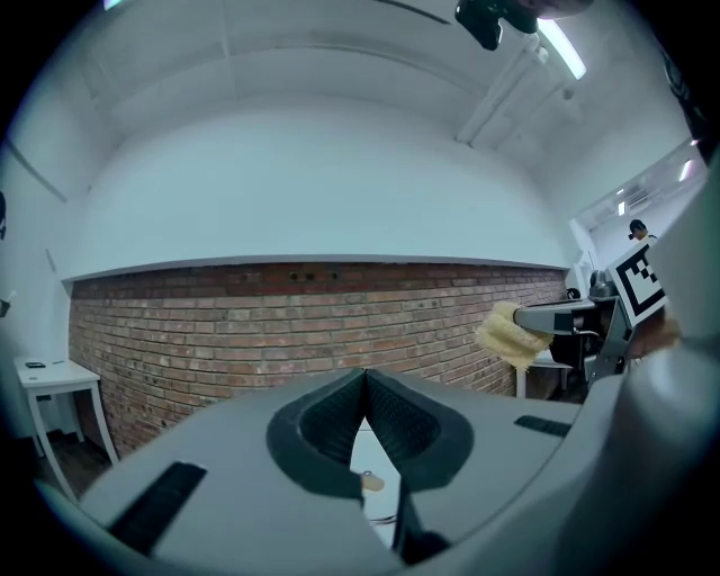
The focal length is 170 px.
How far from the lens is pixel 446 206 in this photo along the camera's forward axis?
933mm

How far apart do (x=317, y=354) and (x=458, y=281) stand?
2.965 ft

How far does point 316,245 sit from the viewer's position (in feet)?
2.224

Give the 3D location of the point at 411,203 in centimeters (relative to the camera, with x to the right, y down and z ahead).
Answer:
(27.1, -46.1, 86.4)

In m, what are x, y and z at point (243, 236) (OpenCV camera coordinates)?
(-0.496, -0.208, 0.614)

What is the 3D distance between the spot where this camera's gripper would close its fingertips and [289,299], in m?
0.707

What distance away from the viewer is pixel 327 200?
2.442 feet

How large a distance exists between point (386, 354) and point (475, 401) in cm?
76.4

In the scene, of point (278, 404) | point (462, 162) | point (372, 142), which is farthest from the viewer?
point (462, 162)

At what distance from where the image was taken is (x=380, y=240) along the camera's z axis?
0.755 metres

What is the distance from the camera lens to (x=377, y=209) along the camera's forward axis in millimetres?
795

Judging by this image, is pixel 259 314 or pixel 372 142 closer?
pixel 259 314

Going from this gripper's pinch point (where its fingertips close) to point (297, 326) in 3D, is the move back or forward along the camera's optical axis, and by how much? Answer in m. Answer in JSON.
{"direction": "forward", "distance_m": 0.602}

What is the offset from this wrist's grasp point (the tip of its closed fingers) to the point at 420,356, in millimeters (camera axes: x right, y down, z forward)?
(287, 302, 695)

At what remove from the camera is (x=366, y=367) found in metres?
0.733

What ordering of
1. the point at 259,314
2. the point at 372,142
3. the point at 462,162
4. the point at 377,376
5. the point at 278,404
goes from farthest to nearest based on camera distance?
1. the point at 462,162
2. the point at 372,142
3. the point at 259,314
4. the point at 377,376
5. the point at 278,404

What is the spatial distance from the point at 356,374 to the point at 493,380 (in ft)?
4.262

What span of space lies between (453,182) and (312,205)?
3.354 ft

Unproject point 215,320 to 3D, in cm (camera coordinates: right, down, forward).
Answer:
(-66.8, 15.4, 62.7)

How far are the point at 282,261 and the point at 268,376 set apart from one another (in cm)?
50.5

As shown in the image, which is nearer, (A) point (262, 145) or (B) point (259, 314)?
(B) point (259, 314)

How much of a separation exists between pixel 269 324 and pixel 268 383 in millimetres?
257

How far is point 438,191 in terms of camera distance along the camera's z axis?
0.953 m

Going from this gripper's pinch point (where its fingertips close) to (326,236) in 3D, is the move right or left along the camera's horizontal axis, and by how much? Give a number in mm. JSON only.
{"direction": "left", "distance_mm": 158}

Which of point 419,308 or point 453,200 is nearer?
point 419,308

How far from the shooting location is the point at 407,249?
2.554 feet

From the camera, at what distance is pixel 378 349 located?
2.518 feet
